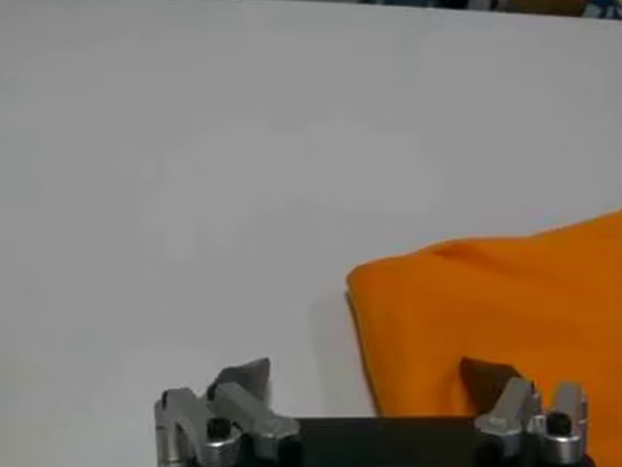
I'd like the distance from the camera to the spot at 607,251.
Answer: Somewhere near 31.1 centimeters.
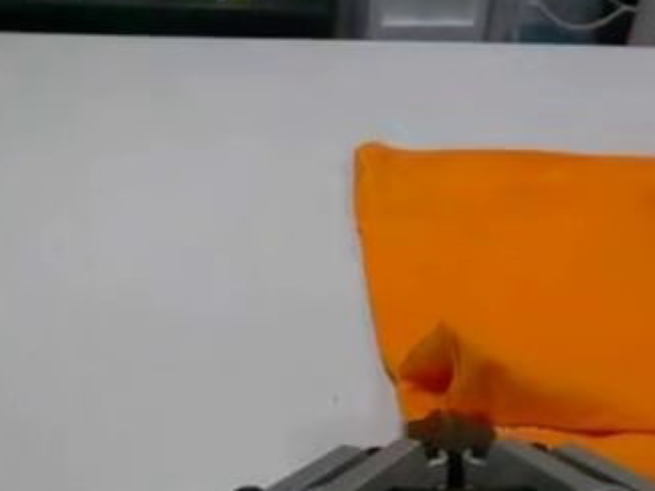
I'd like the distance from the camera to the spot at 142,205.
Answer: Somewhere near 42.3 centimeters.
